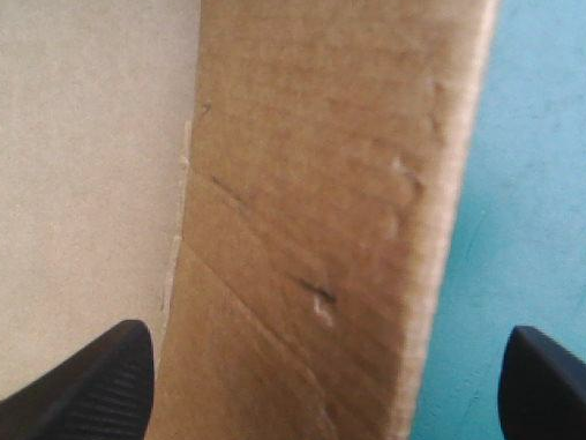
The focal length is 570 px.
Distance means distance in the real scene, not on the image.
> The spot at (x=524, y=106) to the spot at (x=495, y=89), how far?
about 0.010 meters
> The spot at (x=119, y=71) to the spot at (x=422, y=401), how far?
about 0.150 meters
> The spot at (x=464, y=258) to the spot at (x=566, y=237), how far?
about 0.032 meters
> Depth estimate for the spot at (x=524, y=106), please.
about 0.172 meters
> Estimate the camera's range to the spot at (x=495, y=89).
about 0.172 meters
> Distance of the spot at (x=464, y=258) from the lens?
about 0.184 meters
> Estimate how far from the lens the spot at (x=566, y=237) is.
about 0.179 meters
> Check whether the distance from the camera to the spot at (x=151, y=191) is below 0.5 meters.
yes
